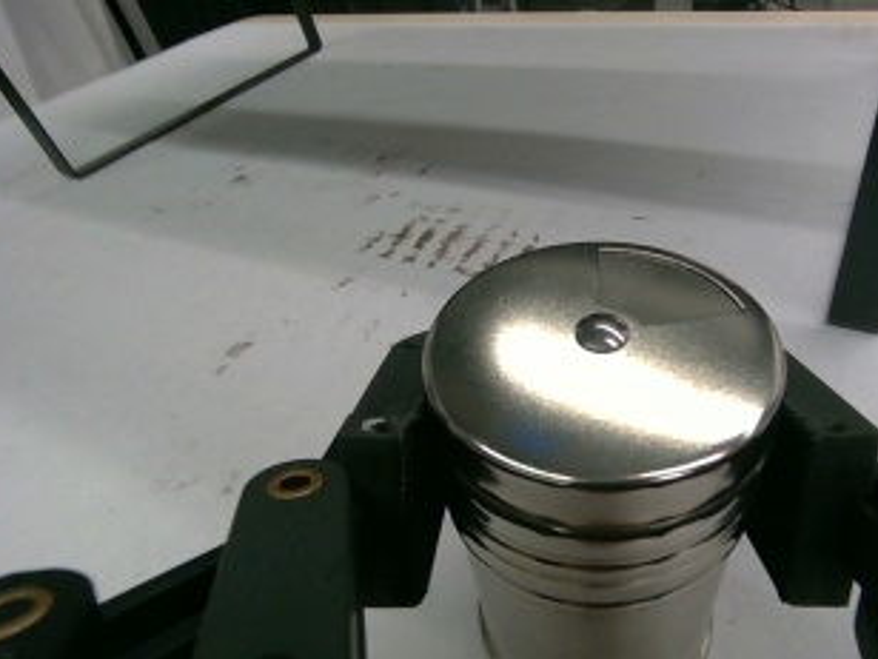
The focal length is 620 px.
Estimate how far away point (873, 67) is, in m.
0.303
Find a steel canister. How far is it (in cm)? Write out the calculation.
Pixel: (605, 358)
Edge pixels: (451, 463), (759, 463)
Size in the image = 759 - 451 = 308 px
Actual size ~ 3.3 cm
Distance = focal length * actual size / size in the image = 620 * 3.3 / 308 = 6.6 cm
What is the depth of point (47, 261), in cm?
28.1
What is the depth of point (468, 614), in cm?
13.2
